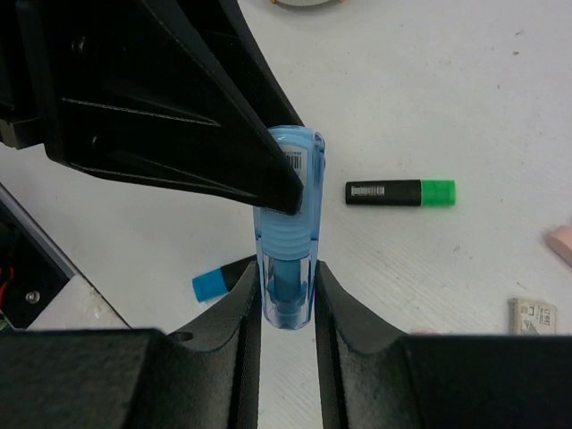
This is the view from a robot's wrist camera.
The 3D distance between the surface at (208, 317) and the surface at (331, 315) comes to 3 centimeters.
The surface at (347, 228) and the surface at (331, 315) differ in depth, and the closer of them is the surface at (331, 315).
The range from the camera to the surface at (268, 345) is 34 centimeters.
